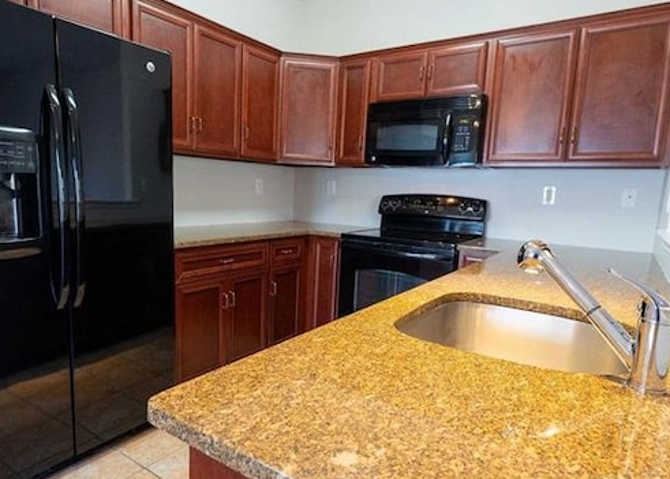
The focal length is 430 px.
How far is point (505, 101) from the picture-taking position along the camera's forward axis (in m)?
2.57

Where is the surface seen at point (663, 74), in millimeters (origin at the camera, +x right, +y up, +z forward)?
(1660, 830, 2176)

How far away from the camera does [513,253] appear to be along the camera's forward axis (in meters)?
2.26

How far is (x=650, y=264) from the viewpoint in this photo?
6.97ft

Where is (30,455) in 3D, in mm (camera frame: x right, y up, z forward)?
(-1148, -816, 1618)

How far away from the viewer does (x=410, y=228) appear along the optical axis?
315 cm

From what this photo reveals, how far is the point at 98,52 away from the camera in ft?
5.56

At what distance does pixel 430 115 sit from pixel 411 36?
2.75 ft

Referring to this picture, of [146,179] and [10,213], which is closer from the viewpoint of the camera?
[10,213]

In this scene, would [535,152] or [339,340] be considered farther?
[535,152]

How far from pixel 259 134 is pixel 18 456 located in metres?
2.15

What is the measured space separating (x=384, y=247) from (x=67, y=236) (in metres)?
1.68

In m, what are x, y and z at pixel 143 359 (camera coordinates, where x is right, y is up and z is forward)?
(-0.87, -0.55, 1.96)

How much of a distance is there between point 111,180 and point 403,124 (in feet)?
5.92

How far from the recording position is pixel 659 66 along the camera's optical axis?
2185 millimetres

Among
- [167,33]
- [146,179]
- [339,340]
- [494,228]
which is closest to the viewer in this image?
[339,340]

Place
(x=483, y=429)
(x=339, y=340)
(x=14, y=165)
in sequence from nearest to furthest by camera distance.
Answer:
(x=483, y=429) < (x=339, y=340) < (x=14, y=165)

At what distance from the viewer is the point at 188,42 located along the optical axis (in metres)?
2.44

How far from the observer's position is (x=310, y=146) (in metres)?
3.16

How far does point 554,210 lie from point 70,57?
267 centimetres

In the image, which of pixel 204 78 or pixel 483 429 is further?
pixel 204 78

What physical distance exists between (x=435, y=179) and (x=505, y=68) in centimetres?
86

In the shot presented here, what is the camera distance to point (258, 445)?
1.66 feet
